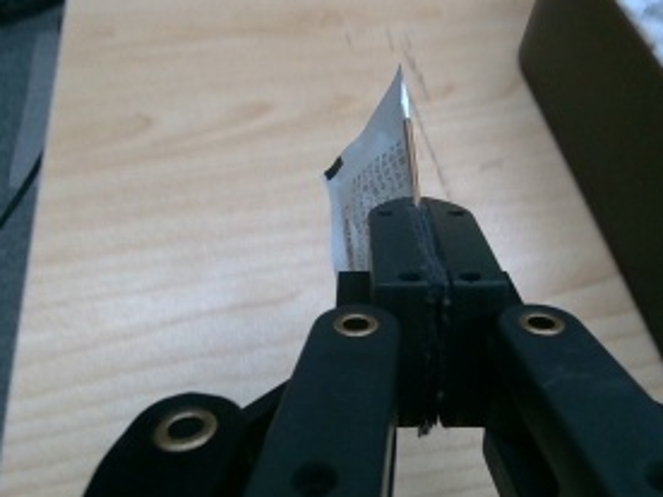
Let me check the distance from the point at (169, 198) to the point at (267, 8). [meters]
0.127 m
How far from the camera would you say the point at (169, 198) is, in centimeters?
20.4 cm
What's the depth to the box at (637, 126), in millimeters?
164 mm
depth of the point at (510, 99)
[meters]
0.234 m
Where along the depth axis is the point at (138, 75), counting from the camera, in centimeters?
24.3 cm
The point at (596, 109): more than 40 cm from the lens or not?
no
